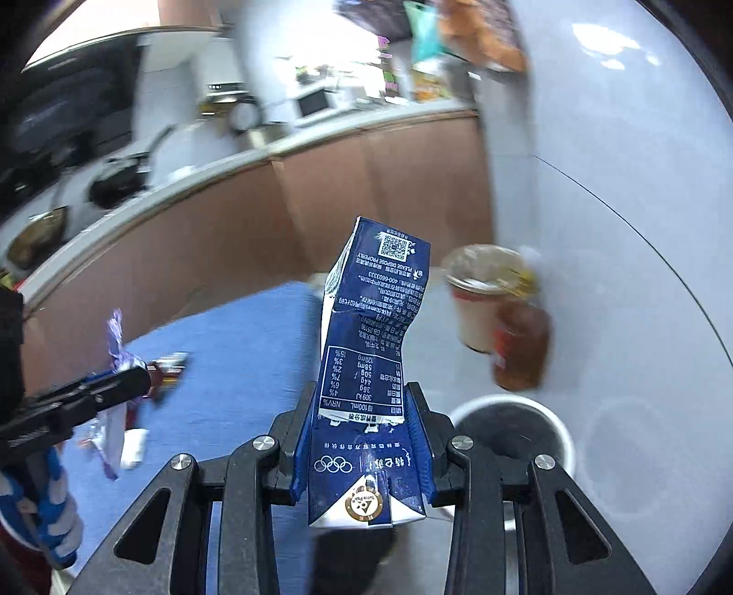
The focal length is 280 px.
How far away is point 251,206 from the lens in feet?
3.356

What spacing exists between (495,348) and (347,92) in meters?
1.506

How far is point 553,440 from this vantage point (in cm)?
36.6

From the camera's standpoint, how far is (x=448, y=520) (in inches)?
19.65

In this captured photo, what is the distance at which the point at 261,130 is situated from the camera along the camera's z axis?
1102 millimetres

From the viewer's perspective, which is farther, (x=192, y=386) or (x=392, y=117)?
(x=392, y=117)

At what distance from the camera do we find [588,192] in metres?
0.291

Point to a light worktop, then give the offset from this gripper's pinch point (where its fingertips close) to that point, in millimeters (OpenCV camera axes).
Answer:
(219, 170), offset (-528, -588, 712)

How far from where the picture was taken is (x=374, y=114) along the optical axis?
33.46 inches

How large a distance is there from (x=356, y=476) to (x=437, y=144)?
1064 mm

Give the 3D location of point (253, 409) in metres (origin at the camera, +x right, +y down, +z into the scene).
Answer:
(-0.131, 0.110, 0.309)

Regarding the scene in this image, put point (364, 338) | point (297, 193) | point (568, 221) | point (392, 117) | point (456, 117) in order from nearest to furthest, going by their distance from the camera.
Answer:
point (364, 338)
point (568, 221)
point (456, 117)
point (392, 117)
point (297, 193)

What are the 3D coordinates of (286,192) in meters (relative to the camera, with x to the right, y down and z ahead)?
(-0.356, -0.592, 1.197)

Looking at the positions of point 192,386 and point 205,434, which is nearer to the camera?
point 205,434

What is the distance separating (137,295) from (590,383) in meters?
1.066

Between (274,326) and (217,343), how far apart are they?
11.7 cm

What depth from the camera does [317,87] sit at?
1228 mm

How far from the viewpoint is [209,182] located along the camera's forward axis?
818mm
